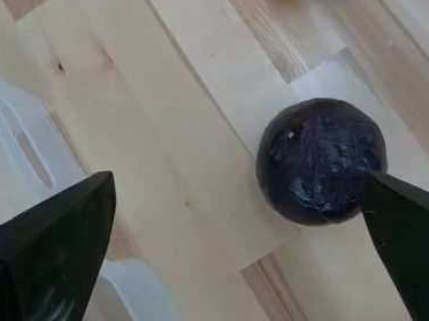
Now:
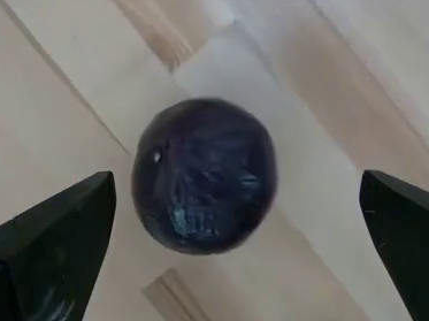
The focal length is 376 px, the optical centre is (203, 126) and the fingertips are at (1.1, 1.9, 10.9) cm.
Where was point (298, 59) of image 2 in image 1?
[398, 83]
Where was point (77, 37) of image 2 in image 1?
[214, 50]
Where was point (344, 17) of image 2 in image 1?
out of view
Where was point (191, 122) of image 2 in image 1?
[321, 110]
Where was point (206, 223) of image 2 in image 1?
[331, 193]
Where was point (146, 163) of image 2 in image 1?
[279, 142]
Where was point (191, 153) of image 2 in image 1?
[323, 132]
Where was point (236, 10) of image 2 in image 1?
[347, 41]
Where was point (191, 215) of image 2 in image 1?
[319, 185]
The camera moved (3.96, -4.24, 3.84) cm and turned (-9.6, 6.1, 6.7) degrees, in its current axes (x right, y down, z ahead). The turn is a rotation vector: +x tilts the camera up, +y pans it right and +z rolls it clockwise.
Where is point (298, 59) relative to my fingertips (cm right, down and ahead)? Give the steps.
Same point in image 1: (398, 83)
Lens distortion: small
Without the rotation = (398, 83) rotated by (9.6, -6.1, -6.7) degrees = (346, 1)
Parallax in y = 1 - 59 = -58 px
Pixels from centre = 1 - 126 = -125 px
Depth = (focal length · move down - pixels from centre · move ahead) / parallax = (376 · (-4.24) - (-125) · 3.84) / (-58) = (-1594.24 - (-480)) / (-58) = -1114.24 / (-58) = 19.2 cm
Right of the camera = (x - centre x) · depth / focal length = (298 - 203) · 19.2 / 376 = 4.9 cm
Down from the camera = (y - centre y) · depth / focal length = (59 - 126) · 19.2 / 376 = -3.4 cm
From the fingertips = (right, down, depth) - fingertips = (4.9, -3.4, 19.2) - (1.1, 1.9, 10.9) = (3.8, -5.3, 8.3) cm
Would closing now pinch that exact spot? no
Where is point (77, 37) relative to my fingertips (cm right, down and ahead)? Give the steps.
Same point in image 1: (214, 50)
Lens distortion: small
Without the rotation = (214, 50) rotated by (9.6, -6.1, -6.7) degrees = (160, -17)
Parallax in x = 160 - 77 = 83 px
Pixels from centre = 160 - 203 = -43 px
Depth = (focal length · move right - pixels from centre · move ahead) / parallax = (376 · 3.96 - (-43) · 3.84) / 83 = (1488.96 - (-165.12)) / 83 = 1654.08 / 83 = 19.9 cm
Right of the camera = (x - centre x) · depth / focal length = (77 - 203) · 19.9 / 376 = -6.7 cm
Down from the camera = (y - centre y) · depth / focal length = (37 - 126) · 19.9 / 376 = -4.7 cm
From the fingertips = (right, down, depth) - fingertips = (-6.7, -4.7, 19.9) - (1.1, 1.9, 10.9) = (-7.8, -6.6, 9.0) cm
Would closing now pinch that exact spot? no
